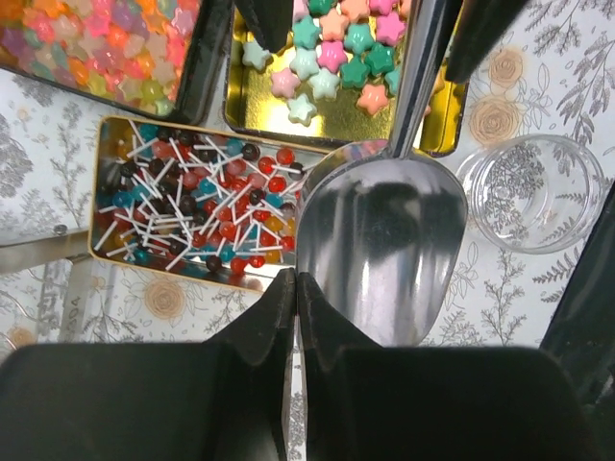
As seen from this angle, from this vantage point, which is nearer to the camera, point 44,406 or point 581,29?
point 44,406

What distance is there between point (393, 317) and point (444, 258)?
29mm

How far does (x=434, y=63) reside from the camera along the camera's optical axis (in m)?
0.088

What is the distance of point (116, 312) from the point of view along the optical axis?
0.359 m

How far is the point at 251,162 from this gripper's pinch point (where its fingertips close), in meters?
0.191

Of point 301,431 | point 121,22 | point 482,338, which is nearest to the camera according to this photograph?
point 121,22

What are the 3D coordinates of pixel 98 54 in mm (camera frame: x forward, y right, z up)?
(309, -167, 149)

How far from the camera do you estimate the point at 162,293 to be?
1.153 ft

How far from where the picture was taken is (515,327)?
12.88 inches

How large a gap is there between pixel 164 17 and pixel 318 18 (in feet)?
0.409

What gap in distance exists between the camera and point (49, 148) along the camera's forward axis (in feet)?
1.115

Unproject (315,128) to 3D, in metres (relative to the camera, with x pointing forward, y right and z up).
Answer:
(0.310, 0.013, 0.087)

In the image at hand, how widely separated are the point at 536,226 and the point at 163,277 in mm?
330

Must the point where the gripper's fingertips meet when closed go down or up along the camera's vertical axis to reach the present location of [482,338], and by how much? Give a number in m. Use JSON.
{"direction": "down", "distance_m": 0.075}

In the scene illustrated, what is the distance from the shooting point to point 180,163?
0.299m

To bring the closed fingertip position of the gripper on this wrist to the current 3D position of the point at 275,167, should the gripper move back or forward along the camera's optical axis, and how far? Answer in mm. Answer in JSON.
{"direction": "forward", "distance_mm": 159}

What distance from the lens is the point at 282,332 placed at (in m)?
0.088

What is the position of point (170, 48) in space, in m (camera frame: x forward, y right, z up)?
(0.305, -0.106, 0.152)

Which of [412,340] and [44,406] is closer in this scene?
[44,406]

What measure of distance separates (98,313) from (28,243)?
0.437 ft

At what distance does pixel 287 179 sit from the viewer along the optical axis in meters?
0.321

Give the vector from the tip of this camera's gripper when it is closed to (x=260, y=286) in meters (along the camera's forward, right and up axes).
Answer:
(0.158, -0.030, -0.025)

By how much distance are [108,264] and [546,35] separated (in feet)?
1.380

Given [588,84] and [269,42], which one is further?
[588,84]

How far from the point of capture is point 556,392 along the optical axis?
31mm

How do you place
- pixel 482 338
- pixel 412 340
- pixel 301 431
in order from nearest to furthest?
1. pixel 412 340
2. pixel 482 338
3. pixel 301 431

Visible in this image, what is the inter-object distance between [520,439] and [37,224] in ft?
1.373
